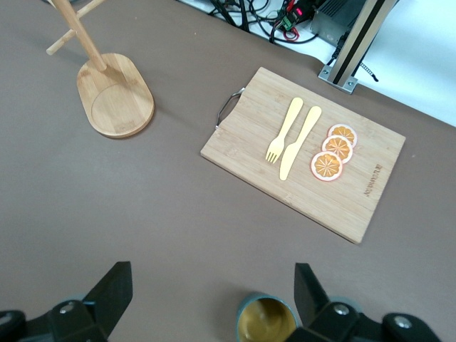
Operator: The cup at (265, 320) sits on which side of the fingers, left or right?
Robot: Right, no doubt.
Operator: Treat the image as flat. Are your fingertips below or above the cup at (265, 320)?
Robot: The fingertips appear above the cup at (265, 320) in the image.
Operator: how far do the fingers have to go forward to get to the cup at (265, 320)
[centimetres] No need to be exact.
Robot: The cup at (265, 320): 25 cm.
